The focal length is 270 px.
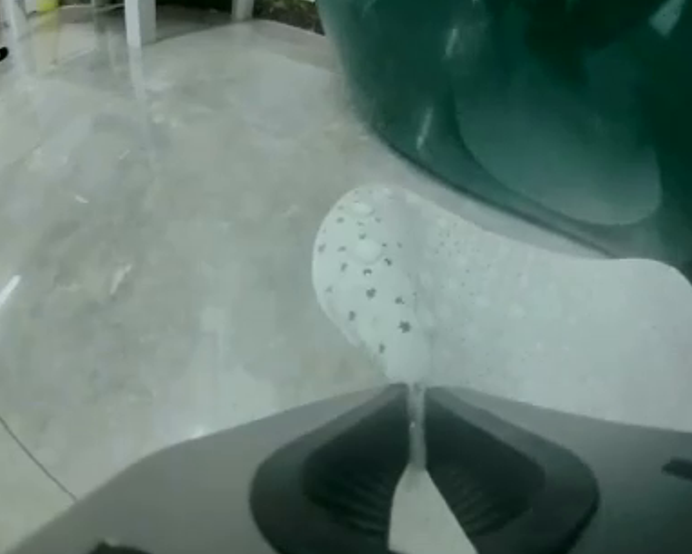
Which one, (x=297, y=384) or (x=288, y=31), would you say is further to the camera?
(x=288, y=31)

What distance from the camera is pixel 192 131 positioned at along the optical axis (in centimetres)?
30.5

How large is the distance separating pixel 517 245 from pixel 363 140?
0.259m

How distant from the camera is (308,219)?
0.876 feet

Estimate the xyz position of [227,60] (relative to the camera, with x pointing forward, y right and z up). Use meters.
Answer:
(0.429, -0.246, 0.395)

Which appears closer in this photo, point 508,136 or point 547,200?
point 508,136

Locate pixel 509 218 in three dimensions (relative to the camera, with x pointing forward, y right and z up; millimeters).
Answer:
(338, 232, 85)

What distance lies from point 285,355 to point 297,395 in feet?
0.097

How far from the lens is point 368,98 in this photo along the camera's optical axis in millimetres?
307

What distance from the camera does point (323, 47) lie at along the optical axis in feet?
1.877

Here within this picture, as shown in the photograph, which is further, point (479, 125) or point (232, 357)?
point (479, 125)

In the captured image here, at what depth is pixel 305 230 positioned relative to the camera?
0.259m

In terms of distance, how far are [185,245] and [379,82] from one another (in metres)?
0.260

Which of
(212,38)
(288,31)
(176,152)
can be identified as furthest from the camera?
(288,31)

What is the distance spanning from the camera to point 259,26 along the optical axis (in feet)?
1.976

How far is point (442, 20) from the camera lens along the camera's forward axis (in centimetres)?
16.8

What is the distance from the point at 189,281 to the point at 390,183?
0.240 metres

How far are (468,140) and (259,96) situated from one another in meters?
0.318

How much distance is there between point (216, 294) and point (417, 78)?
0.896ft

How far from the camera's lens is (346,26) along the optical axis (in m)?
0.234

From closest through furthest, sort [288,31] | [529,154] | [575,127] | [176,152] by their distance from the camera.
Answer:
[575,127]
[529,154]
[176,152]
[288,31]

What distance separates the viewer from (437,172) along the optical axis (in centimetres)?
33.3

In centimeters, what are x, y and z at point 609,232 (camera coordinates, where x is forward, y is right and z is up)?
(29.4, 40.3, 6.5)
